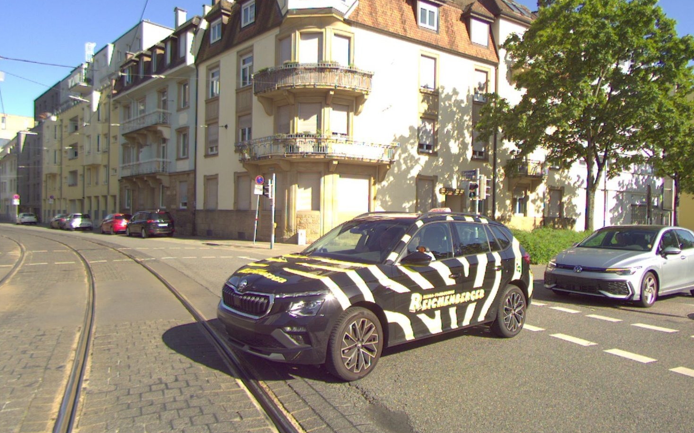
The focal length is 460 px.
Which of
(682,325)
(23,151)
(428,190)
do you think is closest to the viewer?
(682,325)

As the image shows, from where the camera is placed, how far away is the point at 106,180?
42414 millimetres

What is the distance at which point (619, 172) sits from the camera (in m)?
38.4

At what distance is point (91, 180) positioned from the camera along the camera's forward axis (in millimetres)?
45656

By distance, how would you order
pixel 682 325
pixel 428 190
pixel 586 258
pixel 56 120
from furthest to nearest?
pixel 56 120 > pixel 428 190 > pixel 586 258 > pixel 682 325

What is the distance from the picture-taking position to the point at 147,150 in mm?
35681

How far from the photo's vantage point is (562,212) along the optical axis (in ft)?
113

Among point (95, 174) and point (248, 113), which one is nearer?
point (248, 113)

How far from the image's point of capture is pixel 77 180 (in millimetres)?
49036

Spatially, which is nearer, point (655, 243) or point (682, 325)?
point (682, 325)

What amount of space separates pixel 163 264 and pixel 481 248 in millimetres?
9439

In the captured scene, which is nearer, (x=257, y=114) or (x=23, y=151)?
(x=257, y=114)

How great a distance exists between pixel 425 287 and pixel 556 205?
107ft

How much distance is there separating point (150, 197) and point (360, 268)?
118ft

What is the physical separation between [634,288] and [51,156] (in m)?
62.6

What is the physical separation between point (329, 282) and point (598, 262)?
6.36m

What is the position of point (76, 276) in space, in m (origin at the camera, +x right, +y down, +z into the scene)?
(-5.77, 1.23, 9.75)

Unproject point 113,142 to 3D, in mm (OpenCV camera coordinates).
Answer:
(-20967, -6411, 41249)

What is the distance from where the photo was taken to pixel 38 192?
61518 millimetres

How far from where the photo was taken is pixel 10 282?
8.81 meters

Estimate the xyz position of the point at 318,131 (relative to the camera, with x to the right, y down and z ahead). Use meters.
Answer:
(-1.43, -4.11, 23.35)

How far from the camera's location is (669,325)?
21.7 ft

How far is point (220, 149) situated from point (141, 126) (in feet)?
35.3
